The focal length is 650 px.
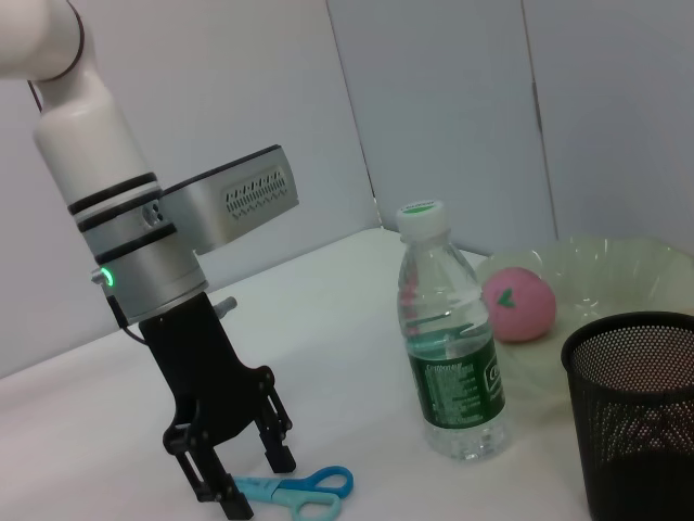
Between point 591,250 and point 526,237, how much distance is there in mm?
116

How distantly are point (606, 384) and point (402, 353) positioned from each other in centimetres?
25.9

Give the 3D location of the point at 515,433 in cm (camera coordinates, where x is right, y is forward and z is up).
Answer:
(11.5, 47.2, -12.3)

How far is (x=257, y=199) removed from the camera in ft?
1.39

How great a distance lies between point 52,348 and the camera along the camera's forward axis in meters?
0.84

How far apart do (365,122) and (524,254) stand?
38.3 cm

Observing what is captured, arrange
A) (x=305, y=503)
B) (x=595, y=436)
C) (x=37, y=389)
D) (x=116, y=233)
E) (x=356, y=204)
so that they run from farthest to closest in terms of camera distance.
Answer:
(x=356, y=204)
(x=37, y=389)
(x=305, y=503)
(x=116, y=233)
(x=595, y=436)

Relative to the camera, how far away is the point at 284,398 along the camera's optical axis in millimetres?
599

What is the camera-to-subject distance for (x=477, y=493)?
1.391ft

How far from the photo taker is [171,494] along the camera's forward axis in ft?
1.66

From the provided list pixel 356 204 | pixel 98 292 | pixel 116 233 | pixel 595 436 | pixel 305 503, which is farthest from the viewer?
pixel 356 204

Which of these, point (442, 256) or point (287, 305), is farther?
point (287, 305)

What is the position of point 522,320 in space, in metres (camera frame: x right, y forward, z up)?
(0.143, 0.561, -0.050)

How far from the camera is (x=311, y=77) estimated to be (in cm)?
91.7

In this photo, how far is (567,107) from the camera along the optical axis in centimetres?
59.4

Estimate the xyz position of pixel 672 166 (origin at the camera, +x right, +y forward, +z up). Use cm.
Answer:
(25.1, 52.3, 7.5)

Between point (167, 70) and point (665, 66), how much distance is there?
580 mm

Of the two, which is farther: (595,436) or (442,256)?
(442,256)

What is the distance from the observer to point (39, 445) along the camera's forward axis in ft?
2.07

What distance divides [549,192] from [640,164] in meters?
0.12

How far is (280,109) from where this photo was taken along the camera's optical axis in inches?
35.68

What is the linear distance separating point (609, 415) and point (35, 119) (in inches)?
28.18

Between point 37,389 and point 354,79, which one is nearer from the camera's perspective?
point 37,389
